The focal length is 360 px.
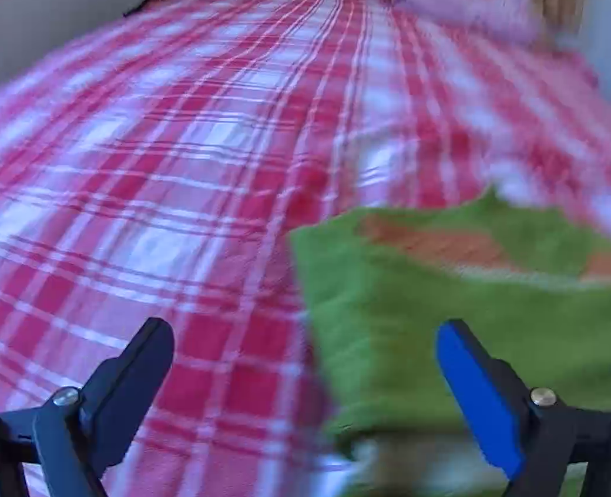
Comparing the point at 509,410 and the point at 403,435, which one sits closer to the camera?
the point at 509,410

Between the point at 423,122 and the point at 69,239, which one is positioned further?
the point at 423,122

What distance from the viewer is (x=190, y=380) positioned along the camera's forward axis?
0.191m

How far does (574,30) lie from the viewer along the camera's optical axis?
46.15 inches

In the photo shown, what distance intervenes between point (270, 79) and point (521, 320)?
44.2cm

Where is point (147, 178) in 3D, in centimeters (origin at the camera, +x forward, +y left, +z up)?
(30.7, 14.8, 6.4)

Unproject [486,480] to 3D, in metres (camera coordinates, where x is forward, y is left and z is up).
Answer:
(0.143, -0.095, -0.125)

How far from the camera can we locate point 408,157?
0.362 m

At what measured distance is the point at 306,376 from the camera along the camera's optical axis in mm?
202

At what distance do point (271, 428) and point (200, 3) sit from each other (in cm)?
122.6

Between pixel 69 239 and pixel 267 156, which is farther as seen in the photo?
pixel 267 156

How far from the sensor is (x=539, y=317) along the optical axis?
21.2 cm

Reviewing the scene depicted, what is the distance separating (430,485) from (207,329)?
0.158 m

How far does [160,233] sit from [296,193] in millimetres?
120

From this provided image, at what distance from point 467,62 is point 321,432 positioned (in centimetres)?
79.9

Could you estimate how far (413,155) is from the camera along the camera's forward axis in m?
0.365

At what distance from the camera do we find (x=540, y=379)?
170mm

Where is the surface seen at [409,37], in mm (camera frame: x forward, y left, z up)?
(753, -261, 519)

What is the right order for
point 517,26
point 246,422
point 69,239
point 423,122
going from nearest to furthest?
point 246,422 → point 69,239 → point 423,122 → point 517,26

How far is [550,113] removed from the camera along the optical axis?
21.18 inches

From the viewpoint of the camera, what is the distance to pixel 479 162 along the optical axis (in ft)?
1.219

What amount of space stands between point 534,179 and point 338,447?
1.238 ft

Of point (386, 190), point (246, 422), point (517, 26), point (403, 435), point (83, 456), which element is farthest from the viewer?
point (517, 26)
